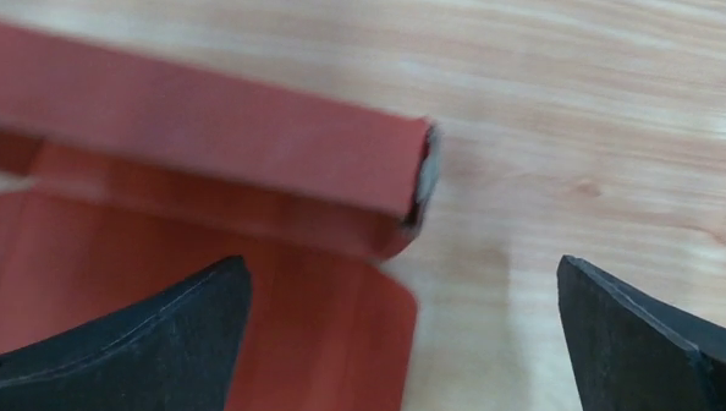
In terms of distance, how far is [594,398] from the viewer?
11.8 centimetres

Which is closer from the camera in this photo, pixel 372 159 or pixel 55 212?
pixel 372 159

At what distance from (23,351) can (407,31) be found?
0.155 m

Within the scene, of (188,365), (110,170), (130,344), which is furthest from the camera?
(110,170)

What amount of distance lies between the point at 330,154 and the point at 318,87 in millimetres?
91

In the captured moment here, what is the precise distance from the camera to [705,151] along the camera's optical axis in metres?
0.191

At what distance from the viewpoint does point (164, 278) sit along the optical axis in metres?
0.185

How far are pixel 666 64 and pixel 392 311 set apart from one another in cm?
14.1

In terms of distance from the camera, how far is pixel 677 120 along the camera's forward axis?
0.192 meters

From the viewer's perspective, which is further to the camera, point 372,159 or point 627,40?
point 627,40

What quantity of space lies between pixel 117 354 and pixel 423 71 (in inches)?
5.63

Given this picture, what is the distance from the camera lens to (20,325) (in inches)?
7.24

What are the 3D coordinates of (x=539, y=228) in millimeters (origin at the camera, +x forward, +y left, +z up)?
(189, -65, -8)

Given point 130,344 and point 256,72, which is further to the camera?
point 256,72

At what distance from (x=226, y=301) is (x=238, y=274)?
0.039 ft

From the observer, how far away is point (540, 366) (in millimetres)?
185

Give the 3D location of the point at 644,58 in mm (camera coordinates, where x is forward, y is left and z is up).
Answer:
(194, -109, 57)

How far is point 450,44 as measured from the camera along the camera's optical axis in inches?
7.63

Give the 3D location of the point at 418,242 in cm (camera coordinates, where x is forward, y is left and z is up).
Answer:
(18.8, -2.0, -1.3)

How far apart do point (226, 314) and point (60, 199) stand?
0.092 meters

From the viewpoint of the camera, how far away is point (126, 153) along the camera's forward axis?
10.8 centimetres

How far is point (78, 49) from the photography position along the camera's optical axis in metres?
0.112

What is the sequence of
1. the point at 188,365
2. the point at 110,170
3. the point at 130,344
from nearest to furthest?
the point at 130,344
the point at 188,365
the point at 110,170
